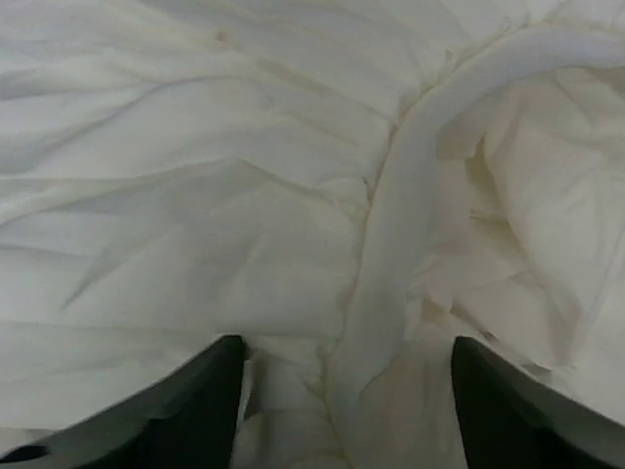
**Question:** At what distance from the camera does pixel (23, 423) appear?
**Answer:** 13.7 cm

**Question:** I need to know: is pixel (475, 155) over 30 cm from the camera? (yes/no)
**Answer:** no

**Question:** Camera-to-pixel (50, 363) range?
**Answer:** 13.7 cm

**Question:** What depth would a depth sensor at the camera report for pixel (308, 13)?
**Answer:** 15.3 cm

